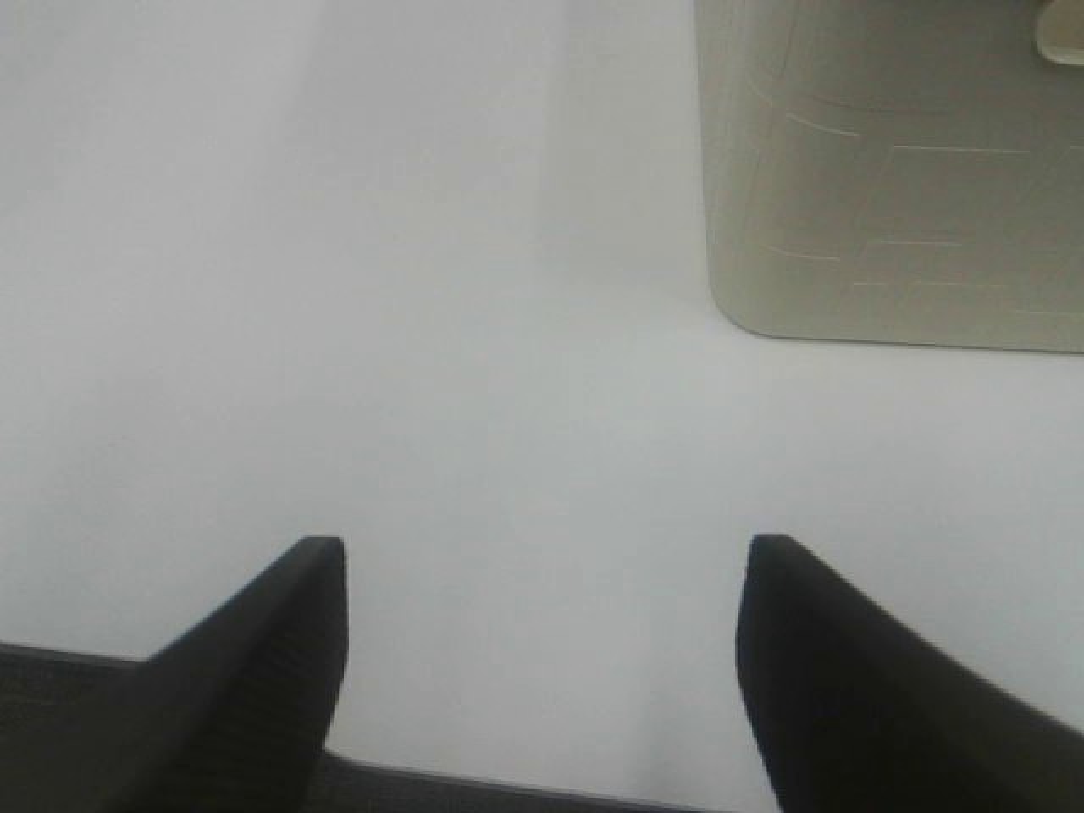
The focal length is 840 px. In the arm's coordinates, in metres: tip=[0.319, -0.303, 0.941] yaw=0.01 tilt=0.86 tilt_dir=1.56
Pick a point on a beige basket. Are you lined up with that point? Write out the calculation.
Beige basket: pixel (890, 170)
Spot straight below the gripper: (513, 745)
Error right in the picture ≈ 0.132 m
Error up in the picture ≈ 0.184 m
Picture right, in the arm's axes = (cos(yaw), sin(yaw)) = (cos(0.01), sin(0.01)) = (1.000, 0.010)
Picture up, in the arm's axes = (-sin(yaw), cos(yaw)) = (-0.010, 1.000)
Move = error right × picture right + error up × picture up = 0.132 × (1.000, 0.010) + 0.184 × (-0.010, 1.000) = (0.130, 0.185) m
Goal = tip + move = (0.319, -0.303) + (0.130, 0.185) = (0.449, -0.118) m
Distance to move = √(0.130² + 0.185²) = 0.226 m
Lined up (within 0.02 m)? 0.226 ≥ 0.02, so no
